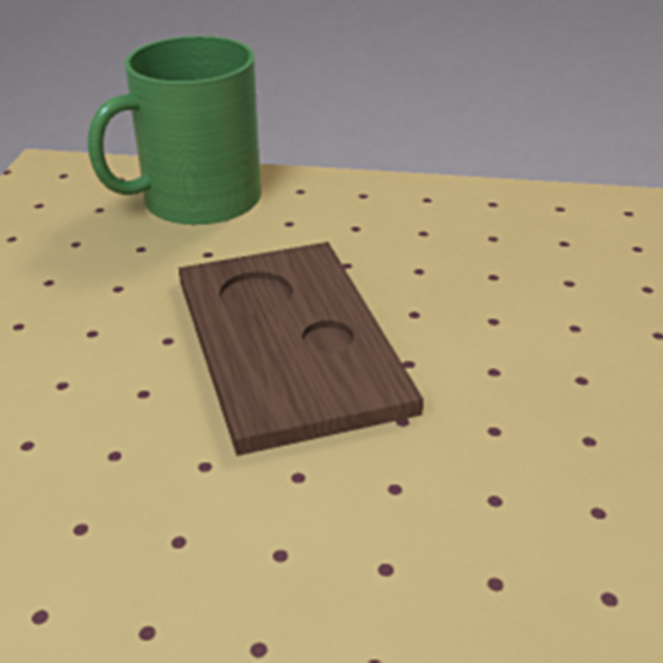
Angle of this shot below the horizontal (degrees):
38
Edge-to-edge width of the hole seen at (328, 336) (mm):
28
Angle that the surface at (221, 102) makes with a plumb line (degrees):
0
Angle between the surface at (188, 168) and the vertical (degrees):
0
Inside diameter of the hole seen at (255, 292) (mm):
43
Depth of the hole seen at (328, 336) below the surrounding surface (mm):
5
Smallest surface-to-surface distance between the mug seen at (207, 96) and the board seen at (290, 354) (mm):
62
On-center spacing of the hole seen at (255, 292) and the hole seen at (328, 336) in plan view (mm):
58
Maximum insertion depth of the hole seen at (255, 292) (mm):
5
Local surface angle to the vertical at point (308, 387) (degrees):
90
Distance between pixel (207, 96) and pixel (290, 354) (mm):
181
